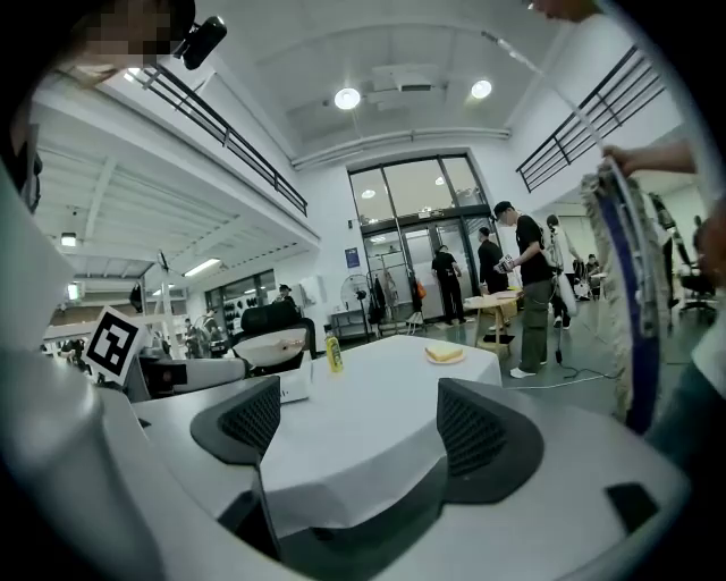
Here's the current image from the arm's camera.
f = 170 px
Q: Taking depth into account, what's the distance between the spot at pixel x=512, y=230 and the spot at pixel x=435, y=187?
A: Roughly 2.30 m.
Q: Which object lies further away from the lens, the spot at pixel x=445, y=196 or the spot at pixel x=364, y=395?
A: The spot at pixel x=445, y=196.
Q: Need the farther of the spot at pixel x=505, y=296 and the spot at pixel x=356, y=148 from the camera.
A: The spot at pixel x=356, y=148.
